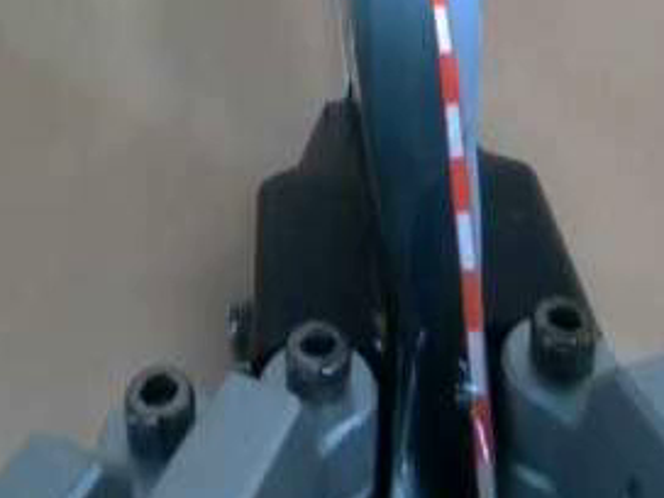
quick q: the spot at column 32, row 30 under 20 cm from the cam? yes
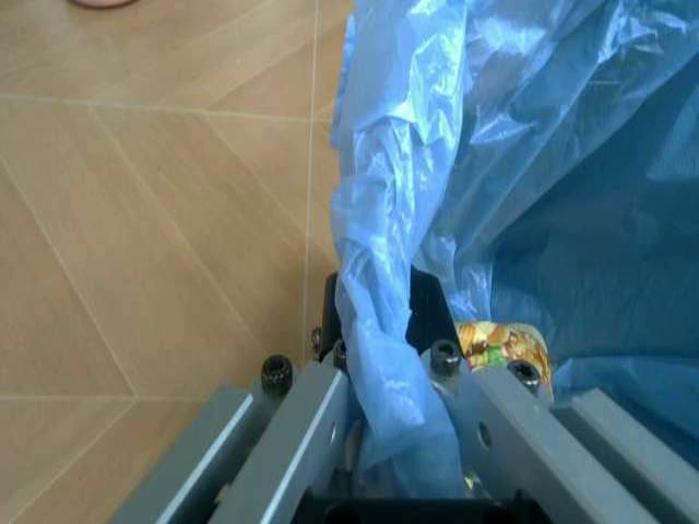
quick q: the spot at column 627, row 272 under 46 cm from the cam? yes
